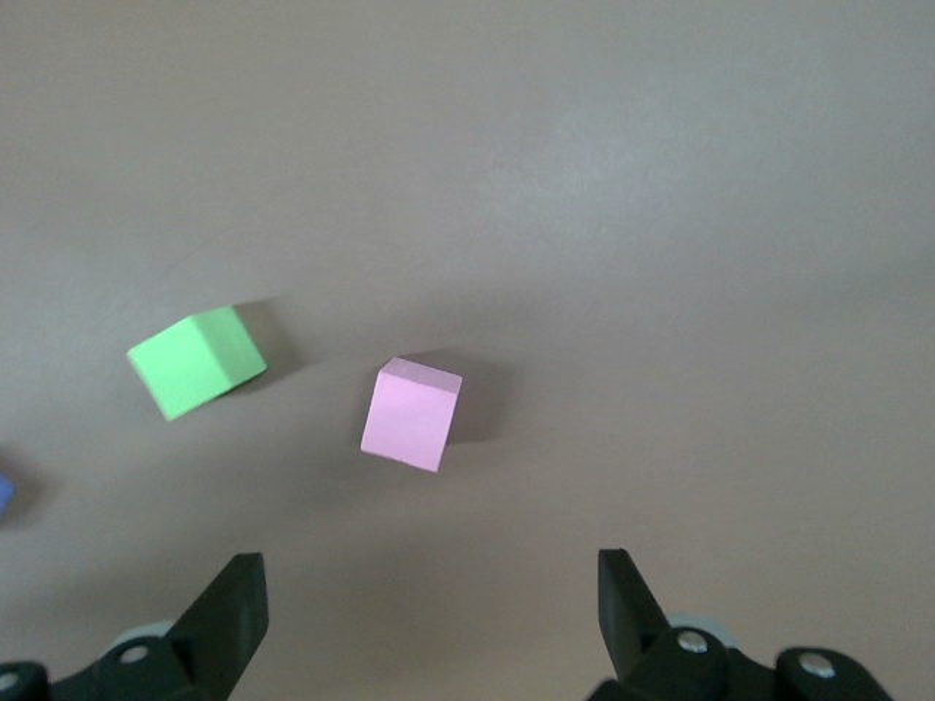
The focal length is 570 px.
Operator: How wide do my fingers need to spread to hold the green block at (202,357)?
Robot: about 5.9 centimeters
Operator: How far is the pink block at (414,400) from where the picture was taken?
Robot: about 40.6 centimeters
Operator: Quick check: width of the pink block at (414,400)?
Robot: about 5.9 centimeters
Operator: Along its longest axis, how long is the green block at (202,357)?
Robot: about 8.4 centimeters
